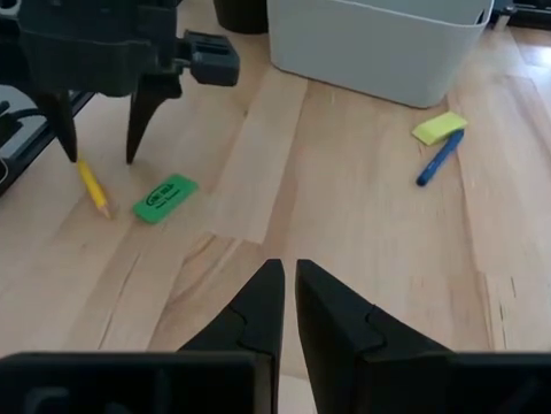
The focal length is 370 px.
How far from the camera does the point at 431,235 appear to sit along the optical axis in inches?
10.28

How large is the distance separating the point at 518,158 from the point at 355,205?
159 millimetres

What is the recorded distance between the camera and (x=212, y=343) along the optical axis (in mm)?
59

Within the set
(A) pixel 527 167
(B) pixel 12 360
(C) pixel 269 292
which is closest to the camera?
(B) pixel 12 360

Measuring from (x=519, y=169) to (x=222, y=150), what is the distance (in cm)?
24.5

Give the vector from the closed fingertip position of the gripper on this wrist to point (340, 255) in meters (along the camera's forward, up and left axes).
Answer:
(0.136, -0.012, -0.036)

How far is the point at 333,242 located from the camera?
25.2cm

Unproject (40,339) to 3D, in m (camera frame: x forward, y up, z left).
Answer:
(0.197, -0.073, 0.130)

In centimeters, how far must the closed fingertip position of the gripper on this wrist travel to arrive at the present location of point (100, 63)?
13.2

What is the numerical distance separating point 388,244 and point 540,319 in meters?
0.10

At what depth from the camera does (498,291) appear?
0.23 meters

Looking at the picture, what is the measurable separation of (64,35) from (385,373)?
17.8 cm

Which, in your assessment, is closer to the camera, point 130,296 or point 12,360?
point 12,360

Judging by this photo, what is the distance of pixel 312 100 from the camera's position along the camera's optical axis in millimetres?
361

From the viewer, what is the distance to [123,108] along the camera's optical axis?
0.34 m

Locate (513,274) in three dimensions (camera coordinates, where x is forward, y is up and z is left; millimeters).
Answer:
(244, -43, -154)

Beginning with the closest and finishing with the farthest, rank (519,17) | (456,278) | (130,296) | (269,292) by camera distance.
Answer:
(269,292), (130,296), (456,278), (519,17)

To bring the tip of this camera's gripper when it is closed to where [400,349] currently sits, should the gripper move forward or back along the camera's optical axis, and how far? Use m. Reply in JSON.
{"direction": "back", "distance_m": 0.050}

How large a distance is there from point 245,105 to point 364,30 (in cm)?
12.3

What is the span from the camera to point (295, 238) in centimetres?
25.2

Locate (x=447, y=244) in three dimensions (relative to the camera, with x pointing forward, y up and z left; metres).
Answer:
(0.257, -0.026, -0.117)

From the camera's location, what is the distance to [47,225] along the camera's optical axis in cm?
24.7

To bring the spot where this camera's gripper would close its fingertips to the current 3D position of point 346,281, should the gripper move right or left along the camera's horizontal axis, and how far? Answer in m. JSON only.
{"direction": "right", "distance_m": 0.038}

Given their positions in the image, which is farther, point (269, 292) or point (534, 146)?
point (534, 146)

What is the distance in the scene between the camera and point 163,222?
0.26 metres

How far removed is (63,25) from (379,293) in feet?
0.71

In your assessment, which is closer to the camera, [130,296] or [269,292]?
[269,292]
